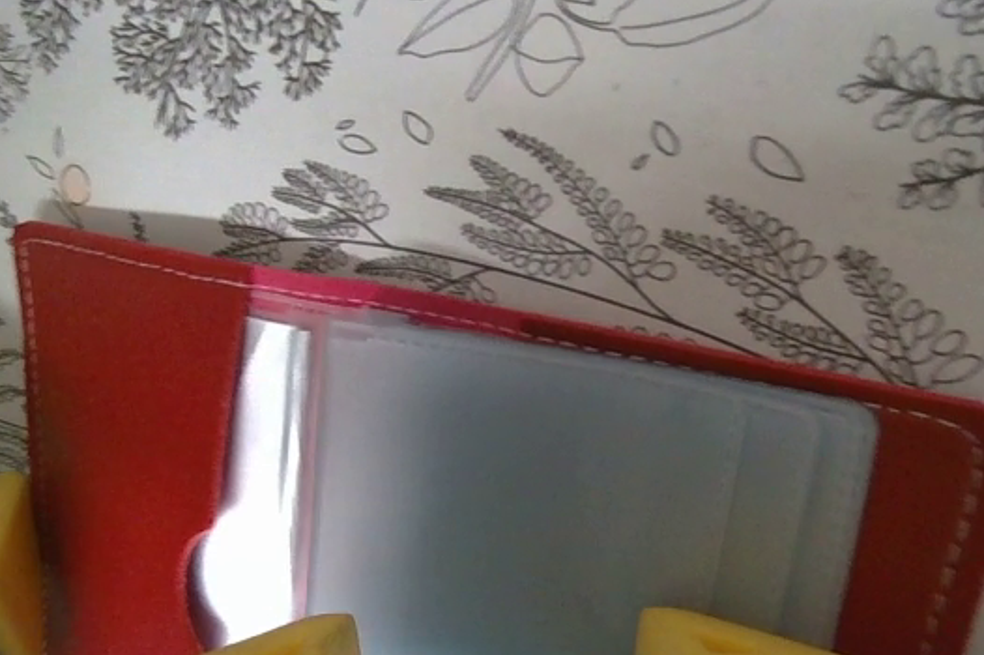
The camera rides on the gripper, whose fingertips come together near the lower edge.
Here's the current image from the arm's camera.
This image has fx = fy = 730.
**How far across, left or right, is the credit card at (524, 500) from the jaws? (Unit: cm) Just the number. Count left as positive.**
-0.3

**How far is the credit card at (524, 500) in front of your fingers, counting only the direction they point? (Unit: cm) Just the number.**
1.2

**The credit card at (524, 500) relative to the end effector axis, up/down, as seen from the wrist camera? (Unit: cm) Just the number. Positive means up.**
+1.4

